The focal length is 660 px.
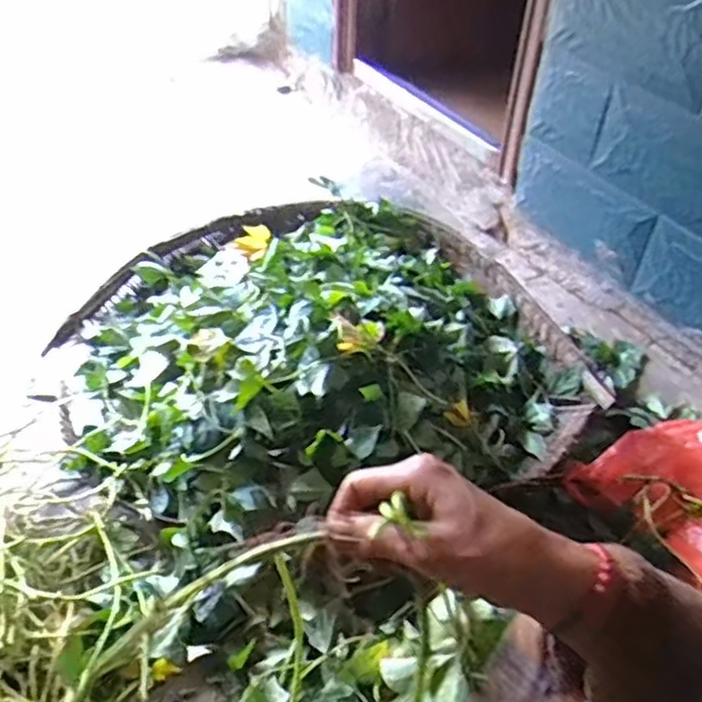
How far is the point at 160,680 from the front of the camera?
93.2 cm

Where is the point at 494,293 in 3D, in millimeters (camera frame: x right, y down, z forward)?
(309, -123, 1416)

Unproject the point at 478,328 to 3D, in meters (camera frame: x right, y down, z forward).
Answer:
(0.258, -0.045, 1.335)

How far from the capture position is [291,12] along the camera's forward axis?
7.276 feet

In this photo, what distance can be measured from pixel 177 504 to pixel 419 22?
4.706 feet

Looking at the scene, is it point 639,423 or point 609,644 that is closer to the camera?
point 609,644

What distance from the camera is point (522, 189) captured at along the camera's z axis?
1559mm

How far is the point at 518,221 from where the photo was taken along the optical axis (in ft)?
5.334

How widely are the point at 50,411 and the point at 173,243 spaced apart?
476 mm

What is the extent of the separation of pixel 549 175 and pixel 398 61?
75.9cm

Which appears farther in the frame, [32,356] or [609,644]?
[32,356]

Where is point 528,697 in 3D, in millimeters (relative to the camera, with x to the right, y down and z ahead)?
(117, 228, 433)

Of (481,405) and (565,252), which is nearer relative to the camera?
(481,405)

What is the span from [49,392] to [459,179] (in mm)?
1124

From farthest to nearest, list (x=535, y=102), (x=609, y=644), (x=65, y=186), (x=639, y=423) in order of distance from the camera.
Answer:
(x=65, y=186), (x=535, y=102), (x=639, y=423), (x=609, y=644)

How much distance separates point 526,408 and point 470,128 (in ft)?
2.632

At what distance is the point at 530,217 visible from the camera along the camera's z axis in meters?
1.583

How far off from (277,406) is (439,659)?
2.005 ft

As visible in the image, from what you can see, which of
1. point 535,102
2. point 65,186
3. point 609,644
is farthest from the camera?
point 65,186

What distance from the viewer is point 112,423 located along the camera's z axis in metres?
1.184

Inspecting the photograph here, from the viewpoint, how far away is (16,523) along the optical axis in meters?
1.094

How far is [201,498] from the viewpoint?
106.6 centimetres

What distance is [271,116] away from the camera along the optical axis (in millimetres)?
2188
